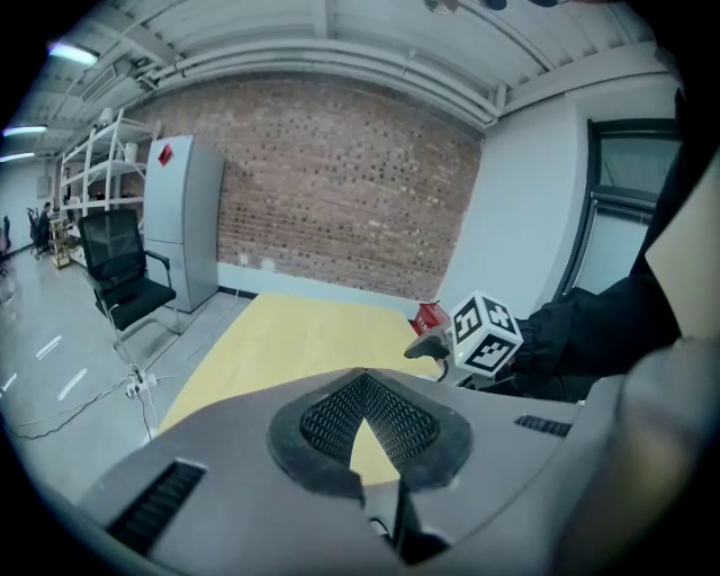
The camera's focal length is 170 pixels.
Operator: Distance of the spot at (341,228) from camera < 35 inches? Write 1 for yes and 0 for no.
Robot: 0
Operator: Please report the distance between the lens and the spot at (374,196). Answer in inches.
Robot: About 65.8 inches
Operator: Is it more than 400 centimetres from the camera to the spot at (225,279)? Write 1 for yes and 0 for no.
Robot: 0
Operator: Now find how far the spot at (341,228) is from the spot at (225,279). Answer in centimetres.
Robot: About 157.3 centimetres
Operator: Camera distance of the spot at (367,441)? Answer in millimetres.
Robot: About 233 millimetres
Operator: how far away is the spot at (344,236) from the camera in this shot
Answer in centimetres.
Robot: About 180.1 centimetres
